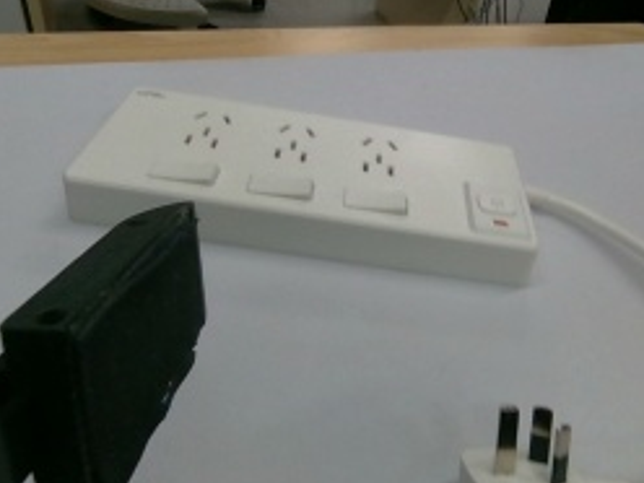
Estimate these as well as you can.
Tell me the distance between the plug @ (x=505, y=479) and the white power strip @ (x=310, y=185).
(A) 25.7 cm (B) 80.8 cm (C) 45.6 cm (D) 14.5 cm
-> (D) 14.5 cm
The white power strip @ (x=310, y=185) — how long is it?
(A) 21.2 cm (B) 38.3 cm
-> (A) 21.2 cm
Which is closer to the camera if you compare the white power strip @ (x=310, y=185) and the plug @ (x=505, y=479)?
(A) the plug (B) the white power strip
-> (A) the plug
